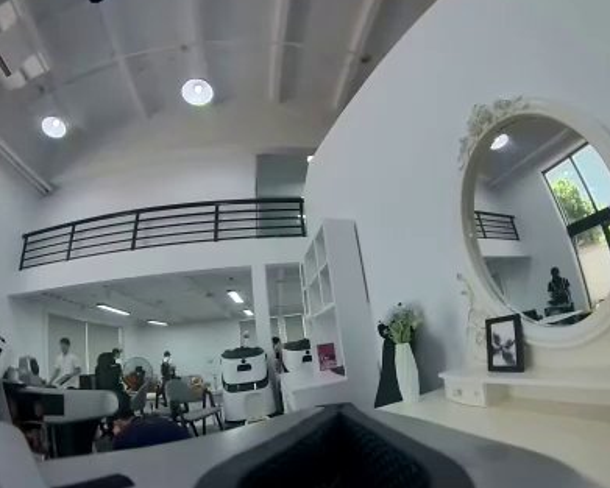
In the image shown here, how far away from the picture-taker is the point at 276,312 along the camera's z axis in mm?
4793

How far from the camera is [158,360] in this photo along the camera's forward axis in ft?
15.77

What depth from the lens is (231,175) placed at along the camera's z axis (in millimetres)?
4820

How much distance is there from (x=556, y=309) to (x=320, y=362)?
1.93m

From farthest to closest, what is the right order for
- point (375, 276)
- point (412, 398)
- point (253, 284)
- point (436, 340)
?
point (253, 284) → point (375, 276) → point (436, 340) → point (412, 398)

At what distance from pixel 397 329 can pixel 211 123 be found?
5712 millimetres

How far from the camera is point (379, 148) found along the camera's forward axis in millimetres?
1403

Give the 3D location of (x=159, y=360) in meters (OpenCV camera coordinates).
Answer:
(-3.550, 2.588, 4.807)

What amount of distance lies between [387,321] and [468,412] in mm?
404

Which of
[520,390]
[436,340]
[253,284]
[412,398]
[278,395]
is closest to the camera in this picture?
[520,390]

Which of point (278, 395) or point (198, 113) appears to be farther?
point (198, 113)

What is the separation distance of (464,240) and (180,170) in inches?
206.40

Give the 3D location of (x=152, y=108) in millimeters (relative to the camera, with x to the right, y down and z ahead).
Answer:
(-3415, -3115, 4737)

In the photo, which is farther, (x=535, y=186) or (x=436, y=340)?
(x=436, y=340)

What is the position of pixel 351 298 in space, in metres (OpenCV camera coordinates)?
(0.320, 0.371, 1.566)

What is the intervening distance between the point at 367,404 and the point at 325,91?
593.2 cm

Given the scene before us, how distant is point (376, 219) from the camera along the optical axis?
1.47 m

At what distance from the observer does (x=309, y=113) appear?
5486mm

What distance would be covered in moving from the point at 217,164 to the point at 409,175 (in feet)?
15.15

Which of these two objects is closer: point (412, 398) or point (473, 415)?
point (473, 415)

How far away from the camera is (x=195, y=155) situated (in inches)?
189.34

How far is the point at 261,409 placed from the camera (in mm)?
2082

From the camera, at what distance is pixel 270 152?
5.17 metres
